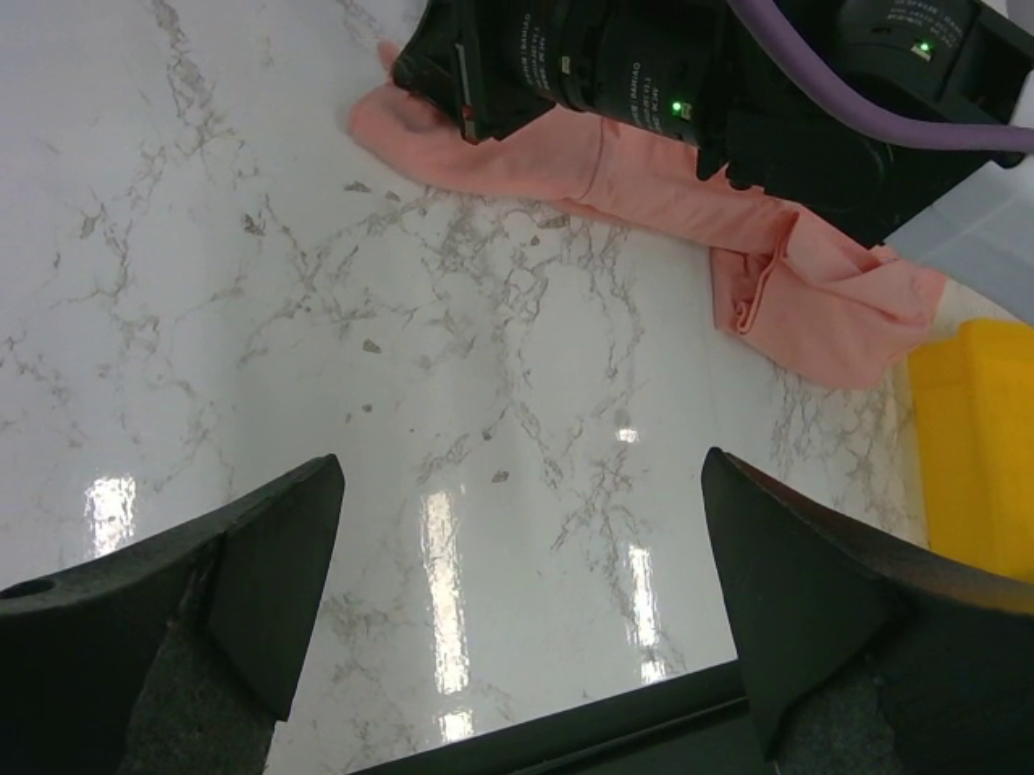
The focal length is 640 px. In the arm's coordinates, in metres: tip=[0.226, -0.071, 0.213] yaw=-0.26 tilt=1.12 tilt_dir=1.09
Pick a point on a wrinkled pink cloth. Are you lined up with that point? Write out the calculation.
Wrinkled pink cloth: at (834, 307)
Where the gripper would land if lowered straight down: (357, 492)
Gap right in the image ≈ 0.322 m
Gap up in the image ≈ 0.134 m
Image right, in the arm's axes = (cos(yaw), sin(yaw)) = (cos(-0.26), sin(-0.26)) = (0.966, -0.257)
Image up, in the arm's axes = (-sin(yaw), cos(yaw)) = (0.257, 0.966)
Move = gap right * image right + gap up * image up = 0.322 * (0.966, -0.257) + 0.134 * (0.257, 0.966) = (0.345, 0.047) m
Target = tip + move = (0.226, -0.071) + (0.345, 0.047) = (0.571, -0.024) m
Distance to move = sqrt(0.345^2 + 0.047^2) = 0.348 m
Lined up (within 0.02 m)? 0.348 >= 0.02, so no
